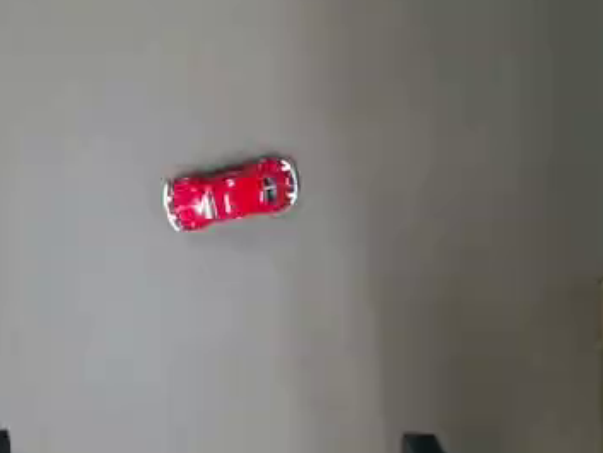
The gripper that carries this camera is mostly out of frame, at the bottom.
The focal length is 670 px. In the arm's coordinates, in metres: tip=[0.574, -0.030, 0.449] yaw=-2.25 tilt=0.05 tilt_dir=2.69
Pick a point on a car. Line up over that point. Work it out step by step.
Car: at (229, 192)
Going straight down, the gripper lands at: (238, 200)
Error right in the picture: about -0.008 m
Error up in the picture: about 0.008 m
Picture right, in the arm's axes = (cos(yaw), sin(yaw)) = (cos(-2.25), sin(-2.25)) = (-0.628, -0.778)
Picture up, in the arm's axes = (-sin(yaw), cos(yaw)) = (0.778, -0.628)
Move = error right * picture right + error up * picture up = -0.008 * (-0.628, -0.778) + 0.008 * (0.778, -0.628) = (0.011, 0.001) m
Target = tip + move = (0.574, -0.030) + (0.011, 0.001) = (0.585, -0.029) m
Length of the move = sqrt(0.011^2 + 0.001^2) = 0.011 m
Lined up to begin with (within 0.02 m)? 0.011 < 0.02, so yes
